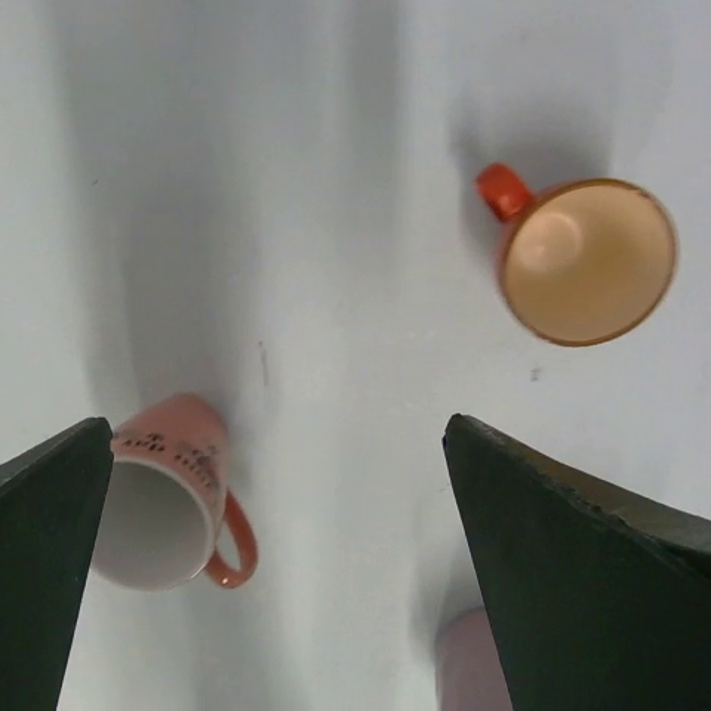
Operator: The mug at (587, 265) less wide than 14 cm?
Robot: Yes
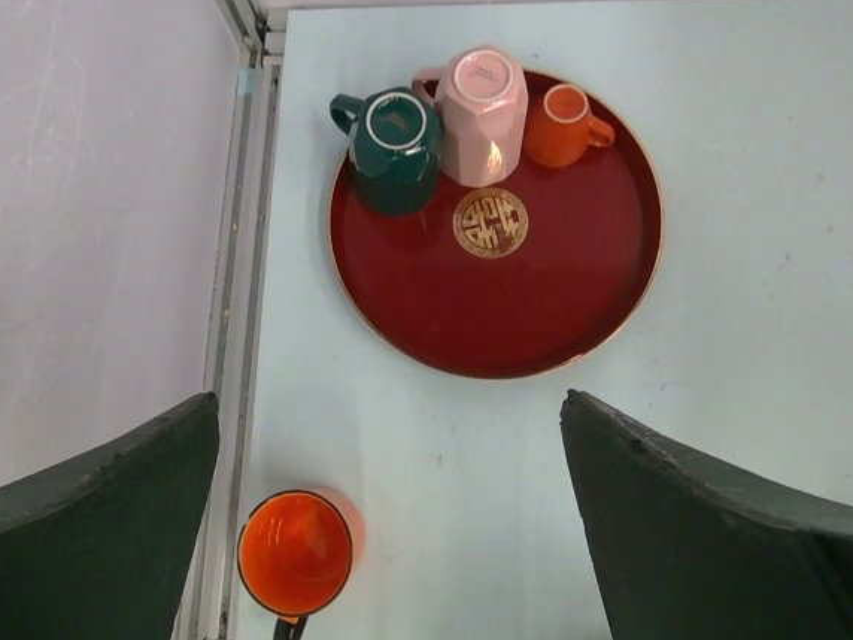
Operator: The dark teal mug at (394, 129) less wide than 5 cm?
Robot: No
